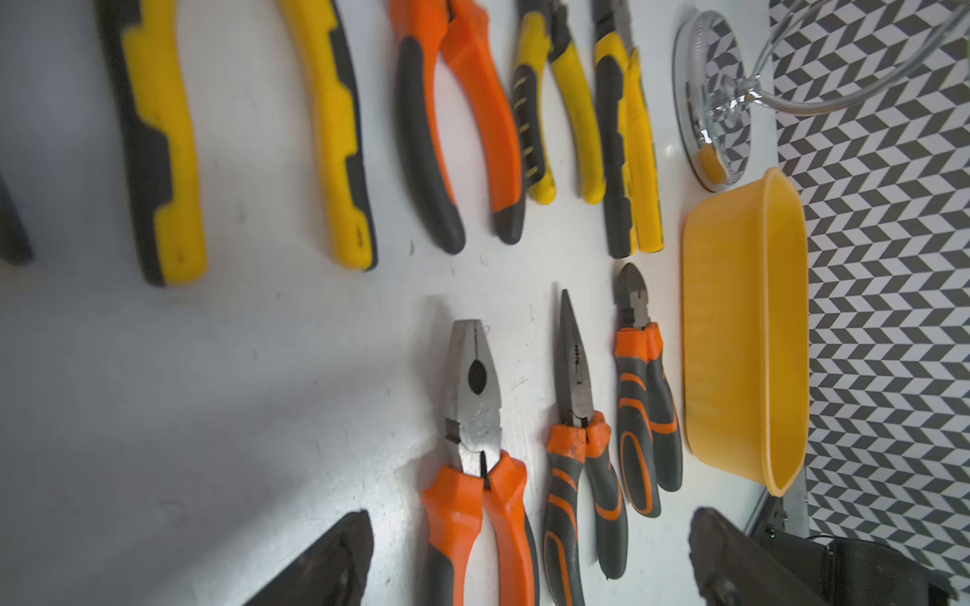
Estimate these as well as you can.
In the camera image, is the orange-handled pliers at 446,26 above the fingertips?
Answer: Yes.
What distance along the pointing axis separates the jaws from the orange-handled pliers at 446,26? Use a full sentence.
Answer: Only counting the approach direction, the orange-handled pliers at 446,26 is forward of the fingertip plane by 10 centimetres.
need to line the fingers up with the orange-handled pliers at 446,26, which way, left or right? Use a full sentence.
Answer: In the photo, the orange-handled pliers at 446,26 is found to the left of the gripper.
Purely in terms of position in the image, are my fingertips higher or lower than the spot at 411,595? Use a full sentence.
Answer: The fingertips are higher in the image.
